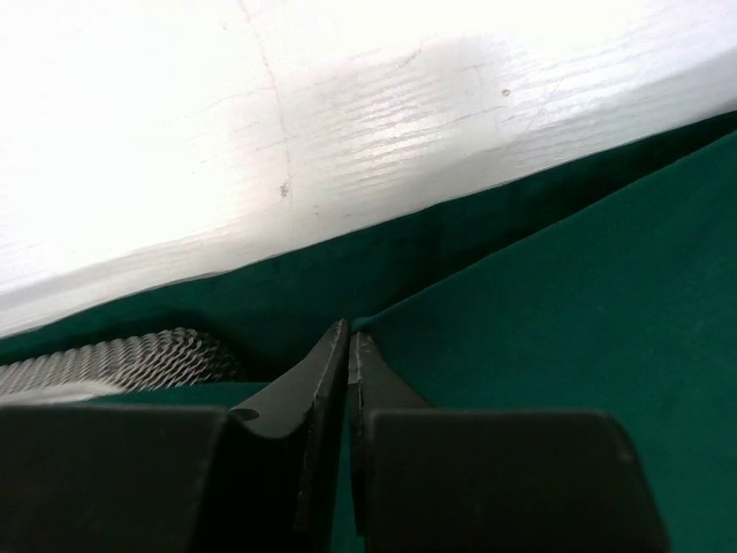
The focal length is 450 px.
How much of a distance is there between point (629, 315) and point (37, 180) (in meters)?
0.260

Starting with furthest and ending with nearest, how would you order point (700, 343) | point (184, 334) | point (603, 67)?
1. point (184, 334)
2. point (700, 343)
3. point (603, 67)

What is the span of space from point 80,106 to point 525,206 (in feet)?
0.613

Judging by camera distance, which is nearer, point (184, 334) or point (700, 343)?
point (700, 343)

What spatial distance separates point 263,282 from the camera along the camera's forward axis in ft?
0.641

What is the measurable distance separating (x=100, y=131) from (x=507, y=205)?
0.561 ft

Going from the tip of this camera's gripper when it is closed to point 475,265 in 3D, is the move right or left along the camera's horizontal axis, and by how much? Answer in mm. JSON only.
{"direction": "right", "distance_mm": 47}

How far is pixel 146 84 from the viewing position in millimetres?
179

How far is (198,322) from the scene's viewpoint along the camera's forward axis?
205 mm

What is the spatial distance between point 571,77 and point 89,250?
0.217 m

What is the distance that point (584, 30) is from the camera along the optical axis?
144 millimetres

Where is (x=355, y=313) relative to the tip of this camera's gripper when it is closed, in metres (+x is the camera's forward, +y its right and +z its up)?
(0.043, 0.001, 0.004)

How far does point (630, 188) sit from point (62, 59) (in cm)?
22.5

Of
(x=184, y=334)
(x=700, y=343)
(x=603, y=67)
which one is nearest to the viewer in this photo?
(x=603, y=67)

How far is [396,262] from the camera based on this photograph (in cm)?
18.2

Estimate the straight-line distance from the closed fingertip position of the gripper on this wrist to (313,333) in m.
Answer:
0.052

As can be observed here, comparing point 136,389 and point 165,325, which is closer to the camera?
point 136,389

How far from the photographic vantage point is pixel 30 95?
0.191 meters

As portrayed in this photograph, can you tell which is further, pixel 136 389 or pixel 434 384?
pixel 434 384

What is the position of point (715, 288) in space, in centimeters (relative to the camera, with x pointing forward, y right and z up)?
(16.1, 12.6, -0.2)

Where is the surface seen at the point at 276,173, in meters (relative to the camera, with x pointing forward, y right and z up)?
(0.181, -0.037, 0.044)

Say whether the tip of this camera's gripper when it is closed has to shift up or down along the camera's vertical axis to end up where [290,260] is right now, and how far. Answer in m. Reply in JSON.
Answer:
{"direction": "up", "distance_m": 0.026}

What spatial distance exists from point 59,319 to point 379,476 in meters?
0.254

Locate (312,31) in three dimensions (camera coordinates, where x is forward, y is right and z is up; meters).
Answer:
(0.161, -0.020, 0.090)

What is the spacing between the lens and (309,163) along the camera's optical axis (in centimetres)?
17.7

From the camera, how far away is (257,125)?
0.577 ft

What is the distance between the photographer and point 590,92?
15.0 cm
